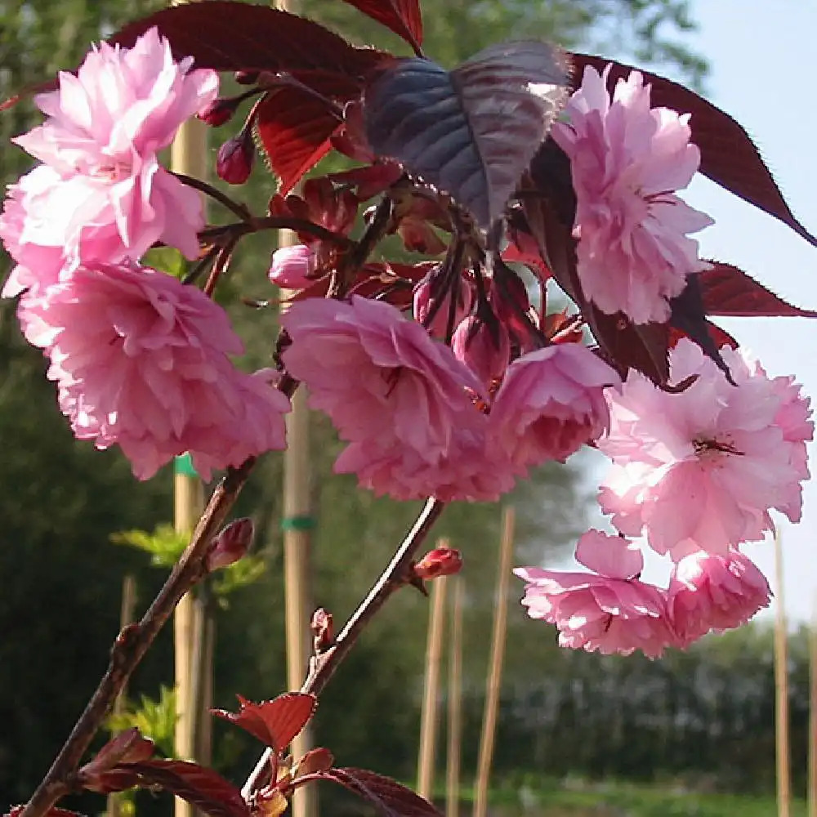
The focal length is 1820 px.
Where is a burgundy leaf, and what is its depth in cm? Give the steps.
Pixel: (468, 119)
Edges: (372, 145), (564, 95)
Span in the image = √((564 − 372)² + (145 − 95)²) = 198 px
Physical span ≈ 4.9 cm
Depth = focal length × physical span / span in the image = 1820 × 4.9 / 198 = 45.0 cm
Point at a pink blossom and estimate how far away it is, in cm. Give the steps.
Pixel: (150, 369)
Edges: (28, 293), (280, 448)
Span in the image = √((280 − 28)² + (448 − 293)²) = 296 px
Physical span ≈ 7.3 cm
Depth = focal length × physical span / span in the image = 1820 × 7.3 / 296 = 44.9 cm
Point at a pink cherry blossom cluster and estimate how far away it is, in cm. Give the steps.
Pixel: (683, 506)
Edges: (597, 649), (761, 369)
Span in the image = √((761 − 597)² + (649 − 369)²) = 324 px
Physical span ≈ 9.1 cm
Depth = focal length × physical span / span in the image = 1820 × 9.1 / 324 = 51.1 cm
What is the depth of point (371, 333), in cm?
45.3
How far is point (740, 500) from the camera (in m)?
0.50
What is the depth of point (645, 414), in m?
0.50
